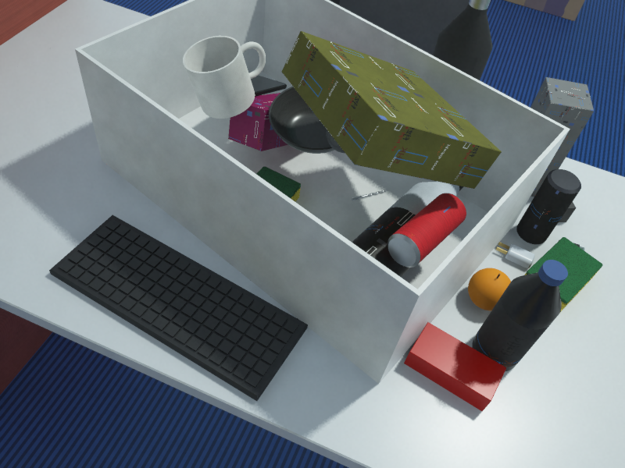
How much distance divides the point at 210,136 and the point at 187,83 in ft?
0.33

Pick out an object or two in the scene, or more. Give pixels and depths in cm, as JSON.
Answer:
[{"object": "bottle", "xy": [522, 315], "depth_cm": 70.9}, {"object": "box", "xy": [387, 115], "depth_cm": 66.4}]

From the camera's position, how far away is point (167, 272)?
83.8cm

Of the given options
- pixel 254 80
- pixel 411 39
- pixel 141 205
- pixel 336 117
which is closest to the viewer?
pixel 336 117

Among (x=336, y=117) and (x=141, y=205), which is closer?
(x=336, y=117)

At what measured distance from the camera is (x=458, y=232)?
0.97m

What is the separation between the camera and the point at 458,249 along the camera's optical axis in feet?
2.16

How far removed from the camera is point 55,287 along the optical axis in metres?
0.82

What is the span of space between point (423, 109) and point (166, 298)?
0.44m

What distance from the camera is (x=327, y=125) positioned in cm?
72.2

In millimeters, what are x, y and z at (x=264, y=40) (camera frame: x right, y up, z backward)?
(-96, 385, -1139)

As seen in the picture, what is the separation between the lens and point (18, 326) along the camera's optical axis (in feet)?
5.16

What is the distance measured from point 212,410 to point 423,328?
3.330ft

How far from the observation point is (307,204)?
972 mm

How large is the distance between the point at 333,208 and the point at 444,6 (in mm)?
2025

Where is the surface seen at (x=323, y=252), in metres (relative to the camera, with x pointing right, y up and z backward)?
(0.013, -0.022, -0.688)

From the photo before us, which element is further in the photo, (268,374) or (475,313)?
(475,313)

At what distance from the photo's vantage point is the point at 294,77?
2.597 feet
